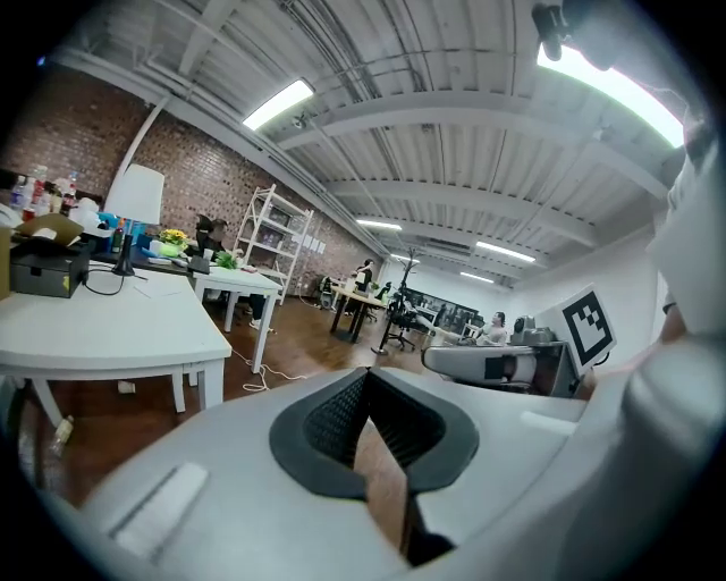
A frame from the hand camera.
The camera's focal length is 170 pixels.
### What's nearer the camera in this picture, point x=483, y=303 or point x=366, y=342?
point x=366, y=342

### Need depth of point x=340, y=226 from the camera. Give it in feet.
16.3 feet

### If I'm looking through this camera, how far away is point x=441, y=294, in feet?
16.0 feet

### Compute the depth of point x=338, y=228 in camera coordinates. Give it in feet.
16.2 feet

